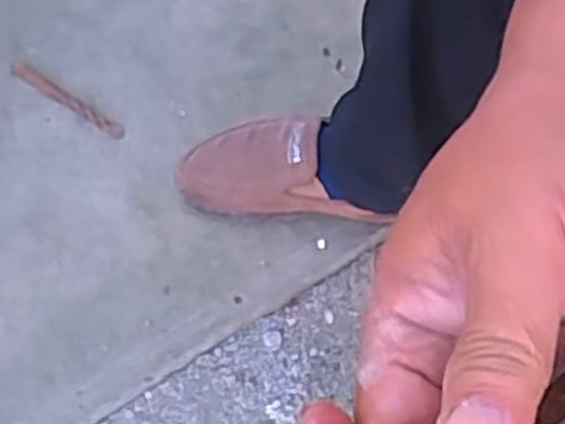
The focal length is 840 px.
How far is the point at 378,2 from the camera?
551mm

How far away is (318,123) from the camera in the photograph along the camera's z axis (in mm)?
754

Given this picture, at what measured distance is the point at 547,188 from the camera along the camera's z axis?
0.655 feet

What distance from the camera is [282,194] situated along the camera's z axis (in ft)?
2.484

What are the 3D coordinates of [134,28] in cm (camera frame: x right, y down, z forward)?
(-14.5, -18.2, 88.1)

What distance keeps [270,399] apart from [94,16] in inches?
17.06

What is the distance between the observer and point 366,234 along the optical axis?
0.750m

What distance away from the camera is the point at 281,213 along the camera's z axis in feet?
2.490

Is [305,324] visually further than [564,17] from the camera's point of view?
Yes

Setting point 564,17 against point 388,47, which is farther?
point 388,47

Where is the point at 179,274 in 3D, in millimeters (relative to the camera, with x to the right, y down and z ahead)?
(-88, 55, 746)

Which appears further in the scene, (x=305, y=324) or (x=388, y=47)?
(x=305, y=324)

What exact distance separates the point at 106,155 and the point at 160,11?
0.173m

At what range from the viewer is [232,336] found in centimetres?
73.1

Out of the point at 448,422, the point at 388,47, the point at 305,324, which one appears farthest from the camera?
the point at 305,324

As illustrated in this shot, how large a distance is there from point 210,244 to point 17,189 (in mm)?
187

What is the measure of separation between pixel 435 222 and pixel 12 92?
703mm

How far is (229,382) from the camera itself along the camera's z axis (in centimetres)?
71.9

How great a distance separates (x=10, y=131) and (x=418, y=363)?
0.674 meters

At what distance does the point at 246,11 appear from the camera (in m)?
0.873

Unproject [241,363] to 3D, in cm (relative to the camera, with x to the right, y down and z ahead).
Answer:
(-3.4, 13.1, 72.5)

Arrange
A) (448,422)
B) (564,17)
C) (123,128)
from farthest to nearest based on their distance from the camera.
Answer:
(123,128) → (564,17) → (448,422)

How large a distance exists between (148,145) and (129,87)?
7.3 centimetres
